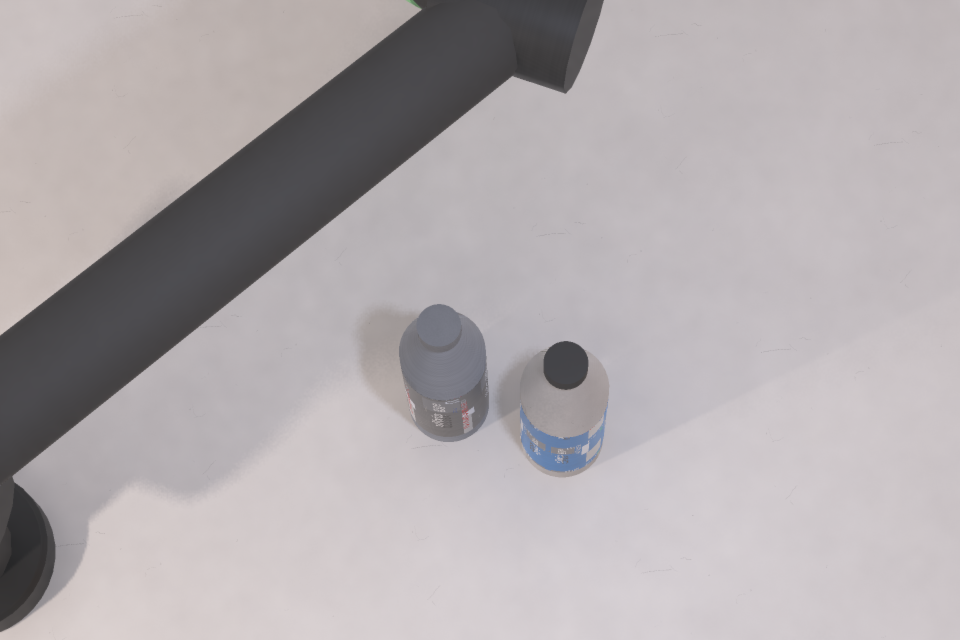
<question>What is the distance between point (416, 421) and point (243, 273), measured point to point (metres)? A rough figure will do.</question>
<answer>0.3 m</answer>
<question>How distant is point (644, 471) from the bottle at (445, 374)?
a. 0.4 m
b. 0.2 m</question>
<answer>b</answer>
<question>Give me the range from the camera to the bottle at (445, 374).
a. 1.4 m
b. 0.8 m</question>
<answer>a</answer>
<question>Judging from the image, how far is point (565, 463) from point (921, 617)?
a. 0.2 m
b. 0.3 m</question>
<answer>b</answer>
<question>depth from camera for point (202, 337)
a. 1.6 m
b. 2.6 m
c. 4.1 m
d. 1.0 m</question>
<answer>a</answer>
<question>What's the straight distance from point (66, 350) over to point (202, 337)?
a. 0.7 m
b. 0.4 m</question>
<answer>b</answer>
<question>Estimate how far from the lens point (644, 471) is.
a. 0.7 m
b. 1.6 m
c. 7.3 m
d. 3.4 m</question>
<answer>b</answer>
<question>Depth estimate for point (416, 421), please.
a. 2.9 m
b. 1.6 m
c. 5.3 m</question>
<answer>b</answer>
